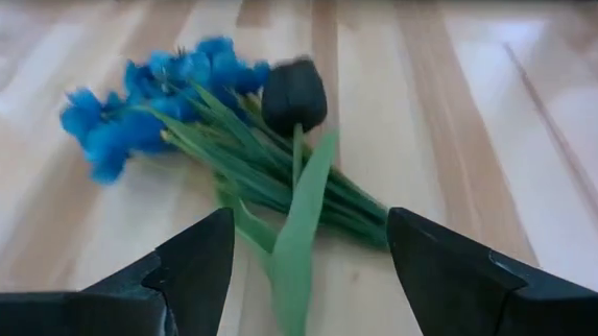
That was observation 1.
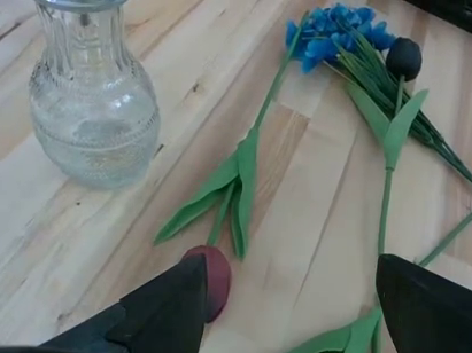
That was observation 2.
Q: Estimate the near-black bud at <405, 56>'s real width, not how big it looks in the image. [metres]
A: 0.034 m
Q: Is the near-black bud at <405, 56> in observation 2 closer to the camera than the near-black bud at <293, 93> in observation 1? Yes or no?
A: No
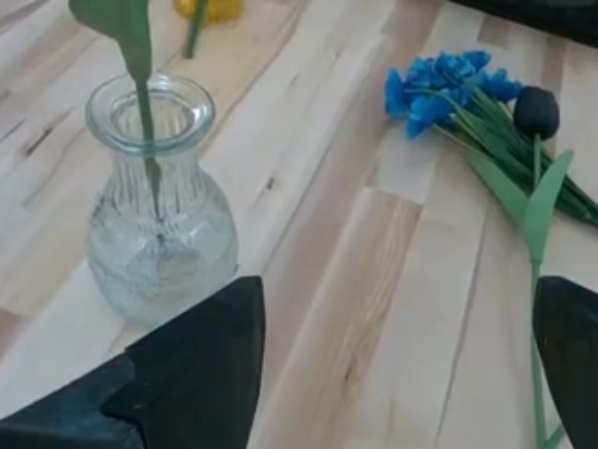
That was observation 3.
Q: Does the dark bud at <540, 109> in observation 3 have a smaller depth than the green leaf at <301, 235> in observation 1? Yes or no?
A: No
